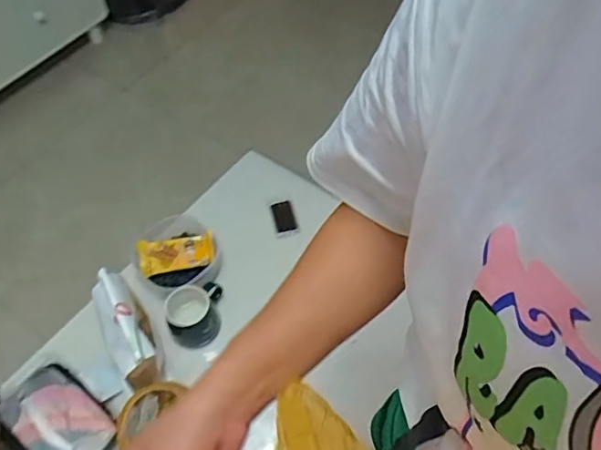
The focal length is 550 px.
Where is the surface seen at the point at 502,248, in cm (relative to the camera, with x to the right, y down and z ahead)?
(9.4, 1.1, 25.2)

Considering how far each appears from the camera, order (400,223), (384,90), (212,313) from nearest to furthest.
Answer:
(384,90) → (400,223) → (212,313)

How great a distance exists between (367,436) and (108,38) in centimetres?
190.7

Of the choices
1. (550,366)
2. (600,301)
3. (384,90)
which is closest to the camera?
(600,301)

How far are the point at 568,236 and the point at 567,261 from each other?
11 millimetres

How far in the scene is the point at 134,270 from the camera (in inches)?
40.14

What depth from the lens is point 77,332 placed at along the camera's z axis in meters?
1.00

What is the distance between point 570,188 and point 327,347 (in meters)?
0.25

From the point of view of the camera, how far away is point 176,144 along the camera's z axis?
1.65m

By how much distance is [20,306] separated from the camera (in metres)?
1.48

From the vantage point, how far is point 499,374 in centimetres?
26.1

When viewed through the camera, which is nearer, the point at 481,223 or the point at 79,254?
the point at 481,223

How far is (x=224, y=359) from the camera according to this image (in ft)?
1.34

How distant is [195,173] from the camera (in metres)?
1.73

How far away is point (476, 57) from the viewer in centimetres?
23.8

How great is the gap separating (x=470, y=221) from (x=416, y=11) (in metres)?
0.11

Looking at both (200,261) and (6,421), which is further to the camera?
(200,261)

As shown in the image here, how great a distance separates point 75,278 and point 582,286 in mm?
1510

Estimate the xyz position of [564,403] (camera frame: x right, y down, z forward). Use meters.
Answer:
(0.115, 0.078, 0.237)

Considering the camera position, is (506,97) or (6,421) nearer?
(506,97)

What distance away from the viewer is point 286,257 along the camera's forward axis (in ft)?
3.64

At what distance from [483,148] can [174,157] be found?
1.50m

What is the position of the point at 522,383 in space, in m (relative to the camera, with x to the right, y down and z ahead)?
(0.102, 0.073, 0.251)
